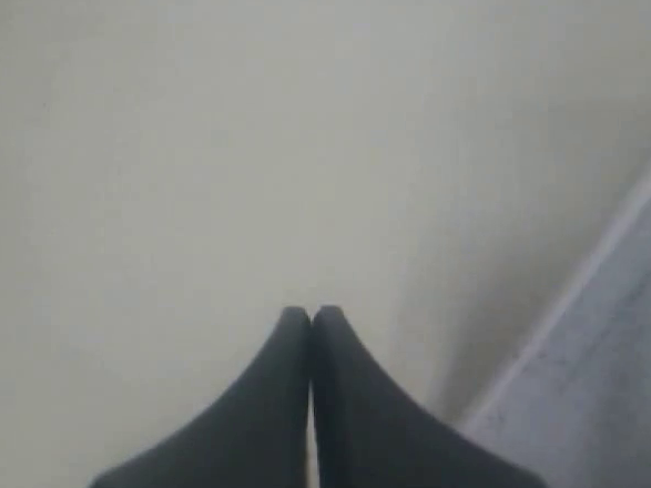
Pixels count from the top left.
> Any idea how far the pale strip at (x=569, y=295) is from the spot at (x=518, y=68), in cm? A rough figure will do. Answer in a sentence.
The pale strip at (x=569, y=295) and the spot at (x=518, y=68) sit about 9 centimeters from each other.
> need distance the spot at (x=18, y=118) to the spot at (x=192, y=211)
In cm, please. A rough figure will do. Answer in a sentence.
The estimated distance from the spot at (x=192, y=211) to the spot at (x=18, y=118) is 13 centimeters.
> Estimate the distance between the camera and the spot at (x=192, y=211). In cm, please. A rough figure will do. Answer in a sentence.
The distance between the lens and the spot at (x=192, y=211) is 27 centimeters.
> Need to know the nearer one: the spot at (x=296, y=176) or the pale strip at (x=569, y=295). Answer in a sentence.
Checking the spot at (x=296, y=176) against the pale strip at (x=569, y=295), the one with less depth is the pale strip at (x=569, y=295).
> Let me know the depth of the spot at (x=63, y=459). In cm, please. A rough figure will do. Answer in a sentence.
Relative to the camera, the spot at (x=63, y=459) sits at a depth of 29 centimeters.
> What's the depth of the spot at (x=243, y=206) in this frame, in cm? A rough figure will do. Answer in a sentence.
The camera is separated from the spot at (x=243, y=206) by 27 centimeters.
